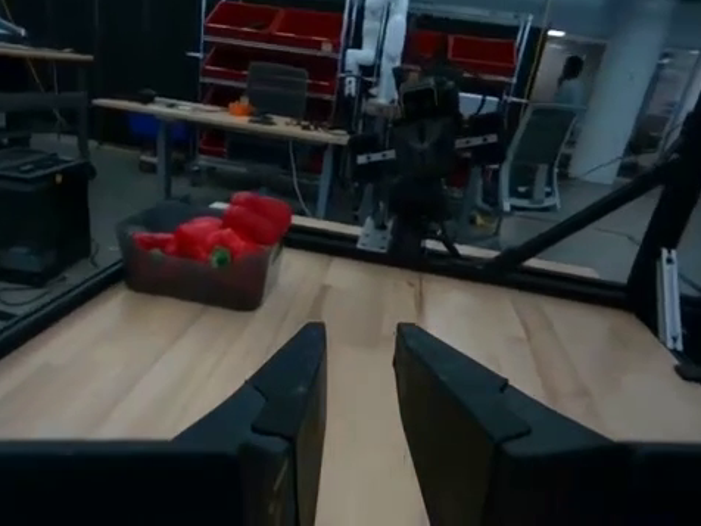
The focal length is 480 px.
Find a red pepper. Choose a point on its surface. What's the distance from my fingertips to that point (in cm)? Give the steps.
Where the fingertips would meet: pixel (368, 348), depth ≈ 11.0 cm
Red pepper: pixel (254, 226), depth ≈ 59.2 cm
Ahead = object depth - fingertip depth = 59.2 - 11.0 = 48.2 cm
Right of the fingertips ≈ -9.7 cm
Down from the fingertips ≈ -6.8 cm
Straight-line distance = √(ahead² + right² + down²) = √(48.2² + (-9.7)² + (-6.8)²) = 49.6 cm
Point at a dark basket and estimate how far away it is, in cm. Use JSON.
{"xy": [230, 288], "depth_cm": 56.4}
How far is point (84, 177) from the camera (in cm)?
243.8
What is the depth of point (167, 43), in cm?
365.1
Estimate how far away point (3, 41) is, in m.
3.274
